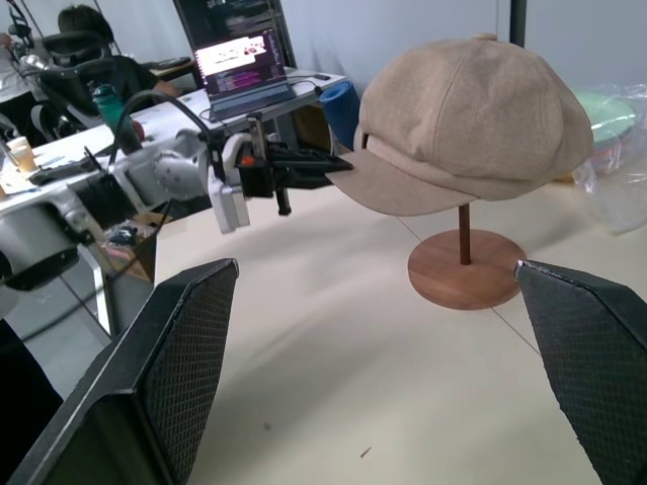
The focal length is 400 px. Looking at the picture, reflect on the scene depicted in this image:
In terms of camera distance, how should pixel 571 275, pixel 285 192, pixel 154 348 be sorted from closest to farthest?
pixel 154 348
pixel 571 275
pixel 285 192

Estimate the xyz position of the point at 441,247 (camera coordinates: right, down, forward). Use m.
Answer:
(0.152, 0.007, 0.516)

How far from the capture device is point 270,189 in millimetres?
405

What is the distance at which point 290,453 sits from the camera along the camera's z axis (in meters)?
0.343

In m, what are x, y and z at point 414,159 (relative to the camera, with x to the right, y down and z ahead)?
(0.082, -0.075, 0.360)

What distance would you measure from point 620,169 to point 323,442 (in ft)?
1.696

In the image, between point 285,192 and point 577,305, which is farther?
point 285,192

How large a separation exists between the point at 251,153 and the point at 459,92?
199 mm

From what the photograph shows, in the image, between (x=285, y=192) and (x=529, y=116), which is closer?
(x=529, y=116)

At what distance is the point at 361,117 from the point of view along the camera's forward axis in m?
0.402

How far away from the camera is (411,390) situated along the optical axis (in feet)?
1.206

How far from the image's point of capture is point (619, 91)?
63.0 centimetres

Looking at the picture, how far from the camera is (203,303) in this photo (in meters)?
0.078

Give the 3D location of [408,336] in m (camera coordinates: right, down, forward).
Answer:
(0.089, 0.099, 0.420)

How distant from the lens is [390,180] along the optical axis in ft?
1.248

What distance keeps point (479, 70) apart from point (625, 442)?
1.055 feet

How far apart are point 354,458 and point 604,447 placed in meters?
0.294

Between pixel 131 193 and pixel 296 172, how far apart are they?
0.594 feet

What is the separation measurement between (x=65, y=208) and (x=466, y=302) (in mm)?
423

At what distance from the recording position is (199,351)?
0.075m

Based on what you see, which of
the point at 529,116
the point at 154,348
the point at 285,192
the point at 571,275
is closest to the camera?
the point at 154,348

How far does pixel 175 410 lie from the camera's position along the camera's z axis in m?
0.065
